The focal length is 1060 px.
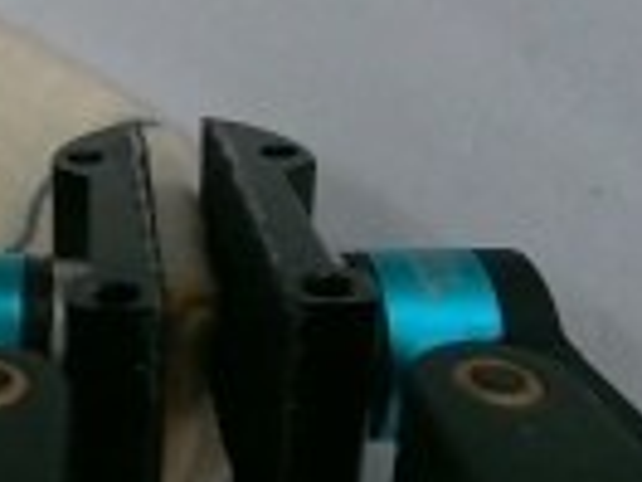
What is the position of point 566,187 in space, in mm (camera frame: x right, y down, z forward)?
(23, -5, 112)

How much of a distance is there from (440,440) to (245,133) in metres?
0.04

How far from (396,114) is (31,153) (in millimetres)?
40

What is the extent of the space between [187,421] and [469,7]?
0.183 feet

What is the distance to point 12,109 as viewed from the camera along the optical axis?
0.12 m

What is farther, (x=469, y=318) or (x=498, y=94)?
(x=498, y=94)

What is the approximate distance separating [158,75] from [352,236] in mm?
29

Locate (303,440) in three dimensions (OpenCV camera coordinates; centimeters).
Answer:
(-0.2, 1.4, 7.7)

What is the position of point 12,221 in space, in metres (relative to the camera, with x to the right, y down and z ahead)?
(-0.030, -0.002, 0.101)

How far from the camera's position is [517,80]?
0.380 ft

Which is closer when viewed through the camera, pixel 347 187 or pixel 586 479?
pixel 586 479

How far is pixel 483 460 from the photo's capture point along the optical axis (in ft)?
0.22

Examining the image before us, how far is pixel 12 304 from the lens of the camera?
0.08 meters

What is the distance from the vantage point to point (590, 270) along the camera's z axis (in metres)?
0.11

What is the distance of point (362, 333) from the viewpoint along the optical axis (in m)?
0.08

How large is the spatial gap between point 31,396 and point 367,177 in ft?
0.18

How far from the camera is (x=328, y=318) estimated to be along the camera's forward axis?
75 mm

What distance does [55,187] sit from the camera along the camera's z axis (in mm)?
92

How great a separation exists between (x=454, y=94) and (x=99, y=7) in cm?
4.2

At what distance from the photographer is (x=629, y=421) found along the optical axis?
0.08 metres
